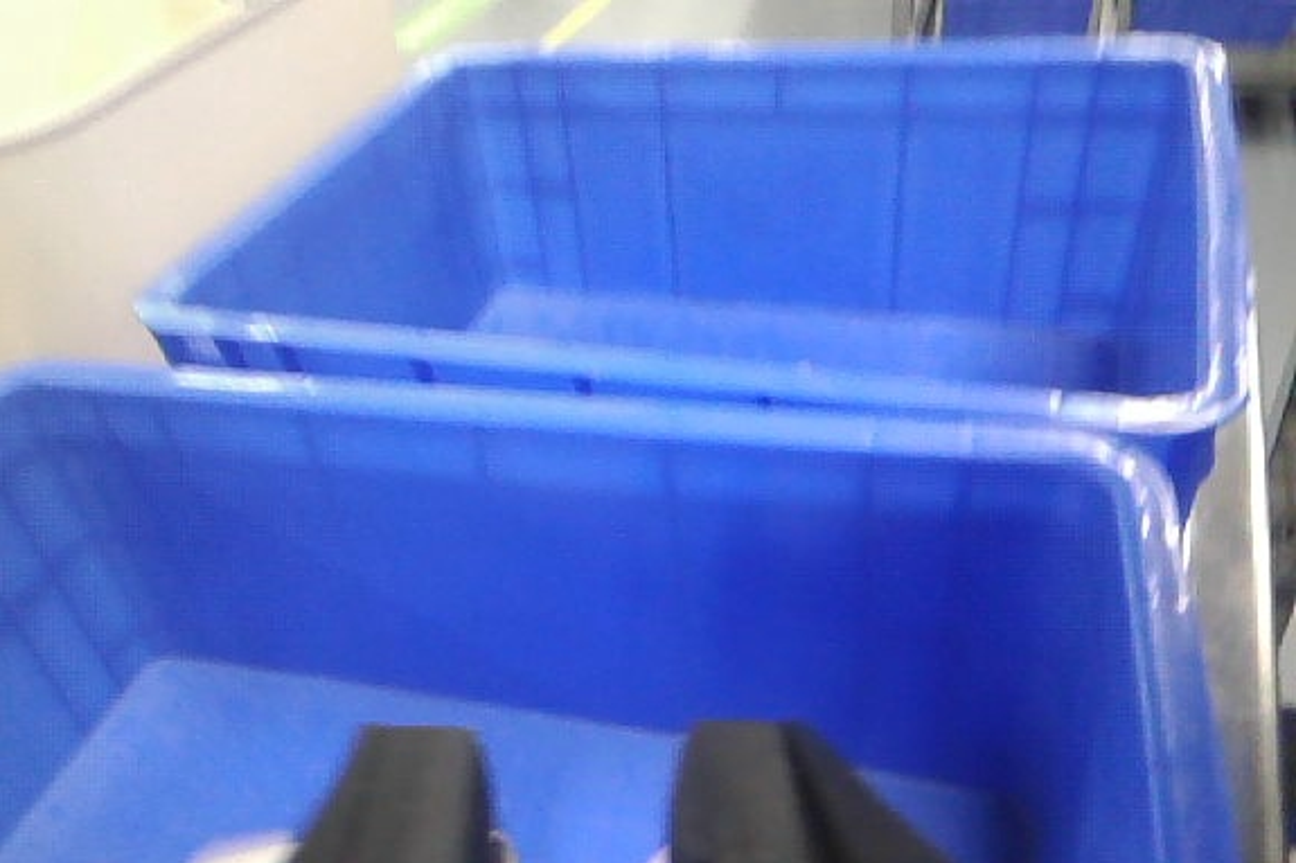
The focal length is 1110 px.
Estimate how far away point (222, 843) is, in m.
0.440
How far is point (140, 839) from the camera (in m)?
0.447
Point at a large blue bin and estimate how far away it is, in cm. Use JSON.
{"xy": [972, 230], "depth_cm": 61.1}
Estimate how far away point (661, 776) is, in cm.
43.3
